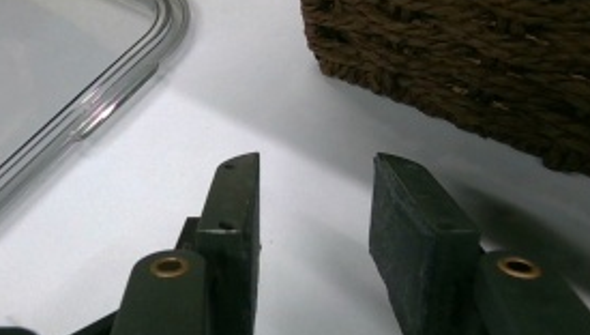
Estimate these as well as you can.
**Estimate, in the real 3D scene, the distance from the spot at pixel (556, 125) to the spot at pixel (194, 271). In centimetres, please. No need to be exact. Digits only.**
10

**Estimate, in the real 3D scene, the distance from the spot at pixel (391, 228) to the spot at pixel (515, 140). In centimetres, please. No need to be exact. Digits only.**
7

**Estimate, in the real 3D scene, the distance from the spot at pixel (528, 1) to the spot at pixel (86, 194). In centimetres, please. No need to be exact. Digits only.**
14

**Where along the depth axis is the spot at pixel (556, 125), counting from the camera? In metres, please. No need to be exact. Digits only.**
0.12

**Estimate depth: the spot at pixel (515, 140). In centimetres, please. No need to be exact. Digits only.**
14

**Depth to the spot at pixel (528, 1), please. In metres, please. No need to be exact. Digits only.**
0.10

